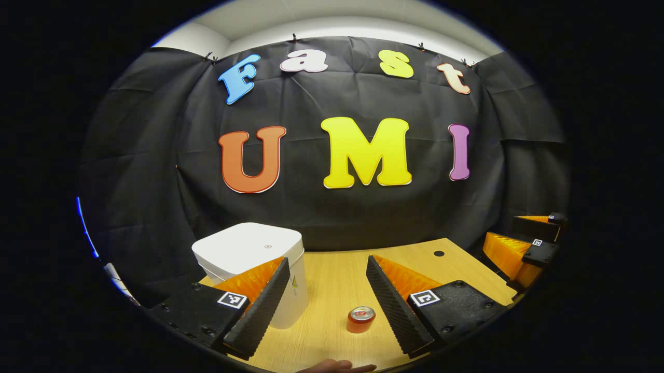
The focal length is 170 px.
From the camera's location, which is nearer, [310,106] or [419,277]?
[419,277]

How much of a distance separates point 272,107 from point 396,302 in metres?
0.74

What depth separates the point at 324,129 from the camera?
573 mm

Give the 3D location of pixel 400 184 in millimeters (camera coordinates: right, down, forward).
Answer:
(264, -26, 591)

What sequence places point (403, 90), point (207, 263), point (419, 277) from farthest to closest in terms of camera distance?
1. point (403, 90)
2. point (207, 263)
3. point (419, 277)

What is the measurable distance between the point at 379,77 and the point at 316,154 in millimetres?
507

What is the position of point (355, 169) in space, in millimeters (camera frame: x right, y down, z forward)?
(87, -86, 585)

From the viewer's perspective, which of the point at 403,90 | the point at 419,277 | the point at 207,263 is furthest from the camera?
the point at 403,90

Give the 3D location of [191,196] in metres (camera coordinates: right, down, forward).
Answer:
(-0.667, 0.032, 0.586)

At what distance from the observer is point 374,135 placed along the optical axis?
0.57m

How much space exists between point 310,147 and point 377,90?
410 mm

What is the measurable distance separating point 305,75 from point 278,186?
564 millimetres

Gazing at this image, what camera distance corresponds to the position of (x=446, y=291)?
60 millimetres

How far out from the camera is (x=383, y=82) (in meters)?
0.56

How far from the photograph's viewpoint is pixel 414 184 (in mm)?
597

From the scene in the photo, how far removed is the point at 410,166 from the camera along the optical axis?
1.922ft

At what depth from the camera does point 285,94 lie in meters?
0.57

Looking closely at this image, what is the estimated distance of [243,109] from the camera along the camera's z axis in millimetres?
571

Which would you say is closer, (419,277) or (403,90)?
(419,277)

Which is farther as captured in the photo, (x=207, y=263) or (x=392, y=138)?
(x=392, y=138)

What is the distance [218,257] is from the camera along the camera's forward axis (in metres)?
0.21

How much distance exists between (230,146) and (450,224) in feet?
3.57

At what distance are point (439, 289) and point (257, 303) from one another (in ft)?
0.35
